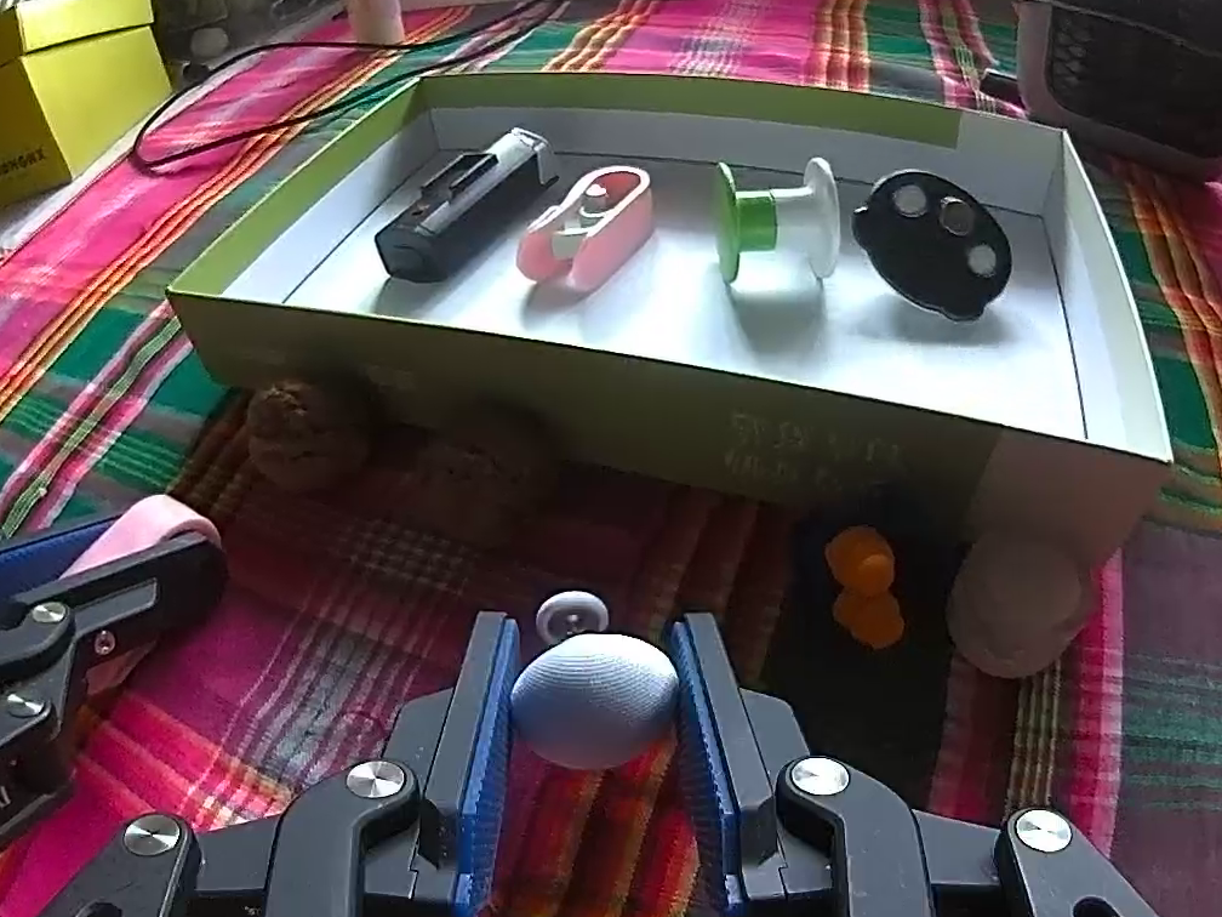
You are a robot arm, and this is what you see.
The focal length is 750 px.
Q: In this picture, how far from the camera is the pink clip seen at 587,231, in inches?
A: 8.1 in
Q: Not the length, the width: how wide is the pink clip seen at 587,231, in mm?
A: 26 mm
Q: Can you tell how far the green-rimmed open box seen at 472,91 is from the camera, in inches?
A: 10.2 in
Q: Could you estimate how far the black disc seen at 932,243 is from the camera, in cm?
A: 18.0 cm
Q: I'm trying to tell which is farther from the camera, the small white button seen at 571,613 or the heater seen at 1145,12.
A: The heater
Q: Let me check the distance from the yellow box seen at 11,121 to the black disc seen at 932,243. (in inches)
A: 20.0 in
